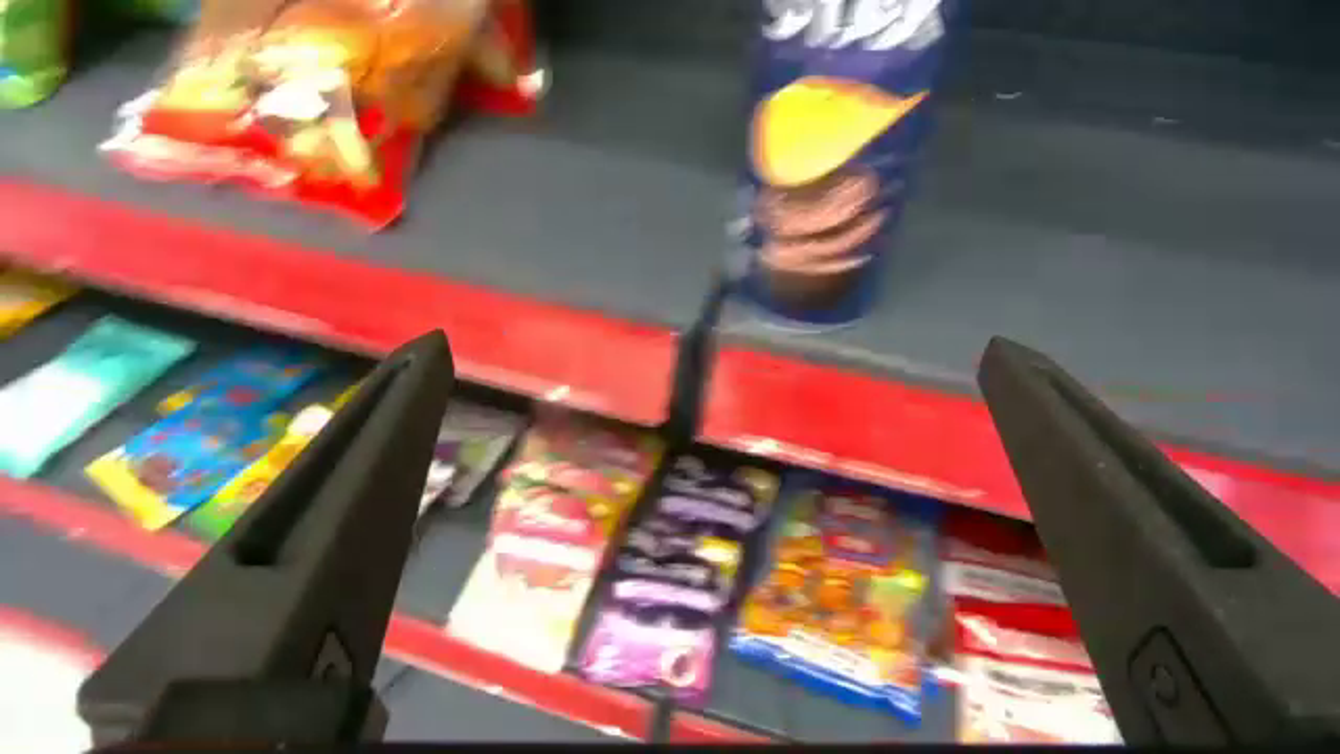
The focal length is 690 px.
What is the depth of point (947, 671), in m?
0.580
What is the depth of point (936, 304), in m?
0.300
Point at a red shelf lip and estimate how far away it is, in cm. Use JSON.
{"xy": [319, 296], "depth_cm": 33.2}
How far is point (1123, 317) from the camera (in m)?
0.302
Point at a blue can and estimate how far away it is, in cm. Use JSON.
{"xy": [849, 51], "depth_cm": 21.1}
